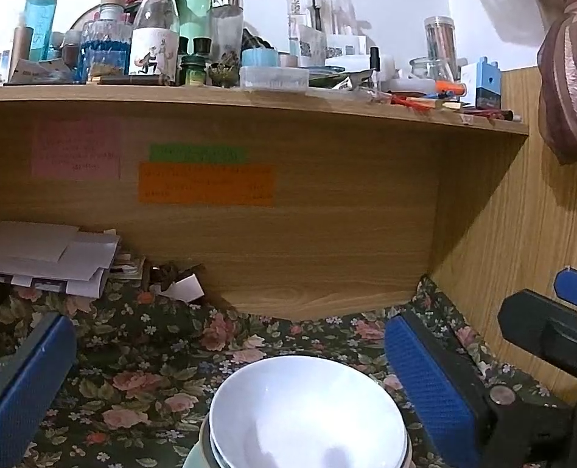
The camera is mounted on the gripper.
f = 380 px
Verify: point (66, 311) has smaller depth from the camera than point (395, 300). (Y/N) Y
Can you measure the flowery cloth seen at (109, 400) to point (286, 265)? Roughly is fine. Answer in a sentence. It's about 343 millimetres.
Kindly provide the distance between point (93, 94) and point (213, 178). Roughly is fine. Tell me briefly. Roughly 268 millimetres in a straight line.
